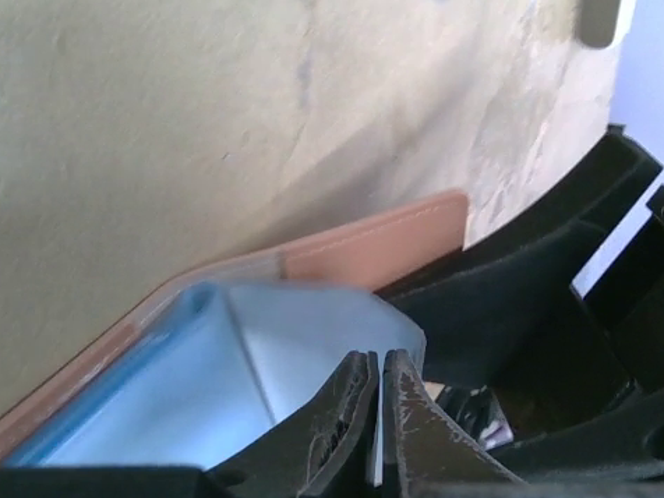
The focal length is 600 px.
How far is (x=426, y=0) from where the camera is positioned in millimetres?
222

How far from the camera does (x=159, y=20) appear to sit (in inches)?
5.34

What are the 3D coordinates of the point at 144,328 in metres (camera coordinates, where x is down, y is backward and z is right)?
(0.020, -0.156, -0.046)

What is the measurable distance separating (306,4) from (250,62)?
26 millimetres

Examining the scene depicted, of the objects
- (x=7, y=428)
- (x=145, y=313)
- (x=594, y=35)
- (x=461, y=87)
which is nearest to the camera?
(x=7, y=428)

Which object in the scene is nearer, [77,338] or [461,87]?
[77,338]

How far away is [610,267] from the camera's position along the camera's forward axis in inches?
7.28

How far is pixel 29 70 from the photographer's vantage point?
0.385 ft

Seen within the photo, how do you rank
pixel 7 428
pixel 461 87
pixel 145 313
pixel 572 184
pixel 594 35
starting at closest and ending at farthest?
pixel 7 428 < pixel 145 313 < pixel 572 184 < pixel 461 87 < pixel 594 35

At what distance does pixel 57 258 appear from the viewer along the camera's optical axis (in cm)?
13.3

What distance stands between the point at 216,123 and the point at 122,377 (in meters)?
0.066

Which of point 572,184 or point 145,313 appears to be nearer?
point 145,313

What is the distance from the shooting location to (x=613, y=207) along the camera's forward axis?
171mm

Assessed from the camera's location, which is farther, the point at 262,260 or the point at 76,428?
the point at 262,260

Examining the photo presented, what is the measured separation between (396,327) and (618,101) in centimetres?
52.1

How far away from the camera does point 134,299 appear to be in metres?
0.152

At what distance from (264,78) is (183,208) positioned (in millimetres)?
42

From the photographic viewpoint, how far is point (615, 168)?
0.561ft

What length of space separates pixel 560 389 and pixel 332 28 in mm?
133

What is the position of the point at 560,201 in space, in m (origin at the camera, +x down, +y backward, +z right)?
(-0.015, -0.179, 0.071)

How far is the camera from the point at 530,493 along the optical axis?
31 mm

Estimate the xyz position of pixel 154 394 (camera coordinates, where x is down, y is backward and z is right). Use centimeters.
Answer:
(3.6, -15.4, -4.3)

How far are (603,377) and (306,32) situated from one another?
0.133 m
